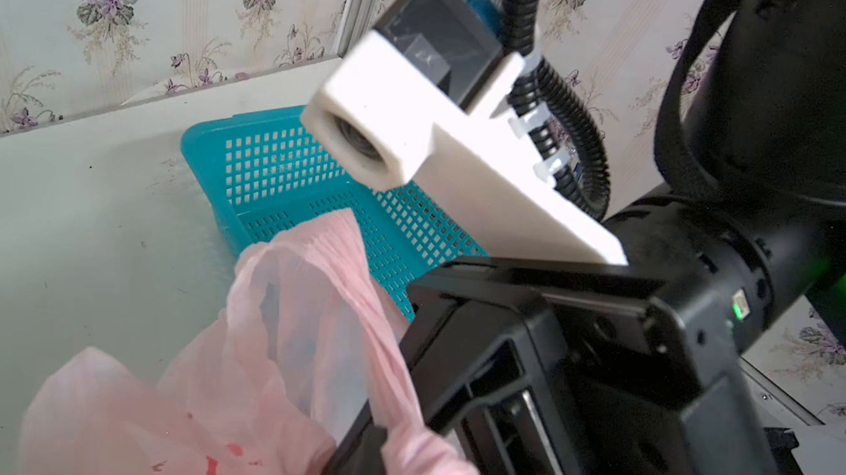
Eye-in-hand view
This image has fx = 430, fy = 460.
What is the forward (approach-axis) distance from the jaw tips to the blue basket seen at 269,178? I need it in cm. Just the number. 39.3
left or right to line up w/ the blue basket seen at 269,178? left
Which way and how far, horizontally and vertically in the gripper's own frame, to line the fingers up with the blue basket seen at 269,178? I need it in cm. 14.1 left, 10.8 down
